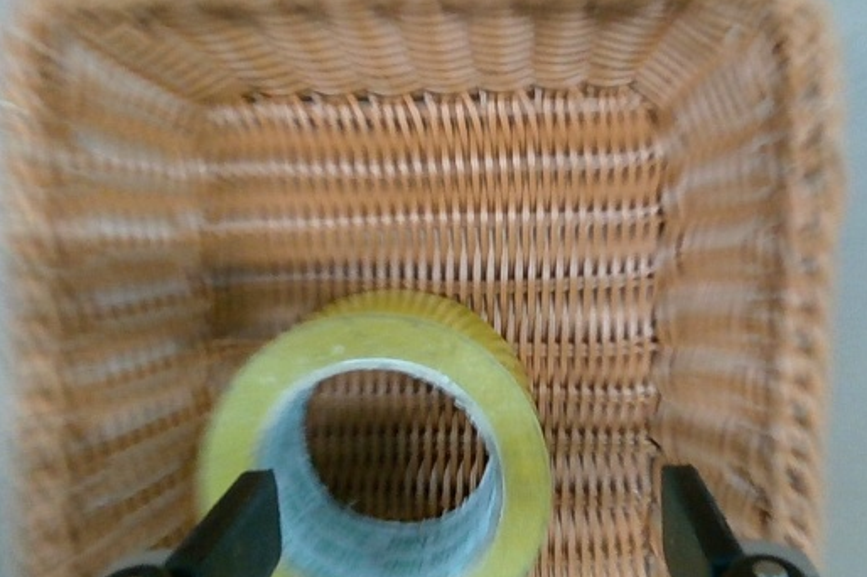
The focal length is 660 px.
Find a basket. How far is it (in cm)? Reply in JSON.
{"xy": [579, 145], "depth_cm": 23.9}
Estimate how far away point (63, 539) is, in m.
0.198
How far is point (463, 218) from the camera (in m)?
0.240
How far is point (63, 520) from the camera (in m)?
0.198
